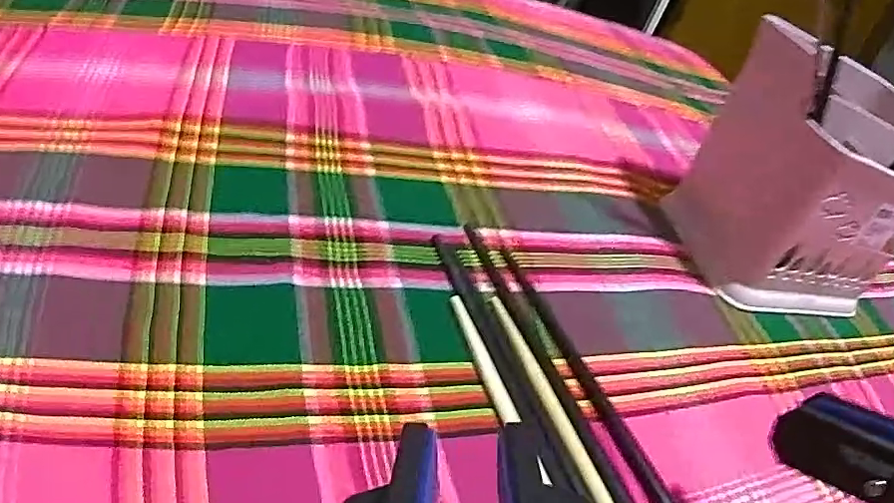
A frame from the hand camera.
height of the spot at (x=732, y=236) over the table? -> 0.026 m
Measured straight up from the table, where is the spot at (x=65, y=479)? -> 0.000 m
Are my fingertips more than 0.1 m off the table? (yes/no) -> no
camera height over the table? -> 0.175 m
